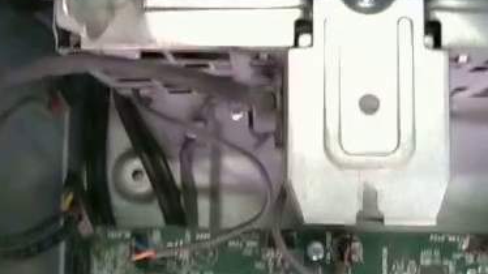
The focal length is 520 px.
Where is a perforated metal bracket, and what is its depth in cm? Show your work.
Pixel: (366, 88)
Endpoints: (287, 81), (448, 81)
Size in the image = 448 - 287 = 161 px
Real size ≈ 4.8 cm
Depth = focal length · real size / size in the image = 520 · 4.8 / 161 = 15.5 cm
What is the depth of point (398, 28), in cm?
15.4
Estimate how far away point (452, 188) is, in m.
0.244
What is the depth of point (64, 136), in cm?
23.1
